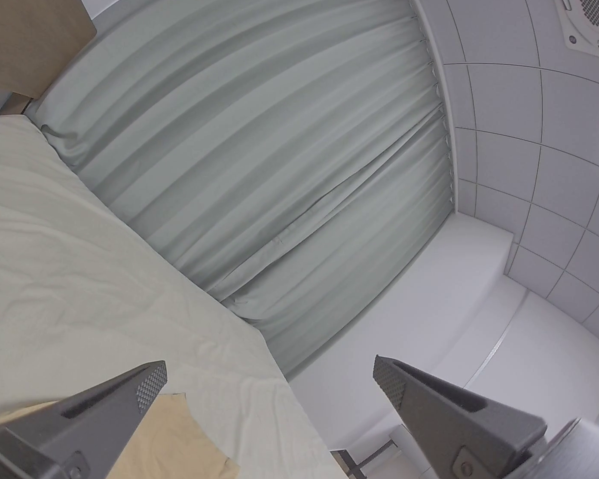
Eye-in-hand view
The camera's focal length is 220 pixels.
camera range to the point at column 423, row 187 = 199.0 centimeters
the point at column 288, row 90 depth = 106.4 centimeters
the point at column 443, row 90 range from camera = 165.0 centimeters
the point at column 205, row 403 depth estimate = 49.1 centimeters
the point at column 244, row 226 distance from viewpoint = 126.1 centimeters
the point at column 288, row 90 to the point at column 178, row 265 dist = 112.3 centimeters
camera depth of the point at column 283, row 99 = 109.2 centimeters
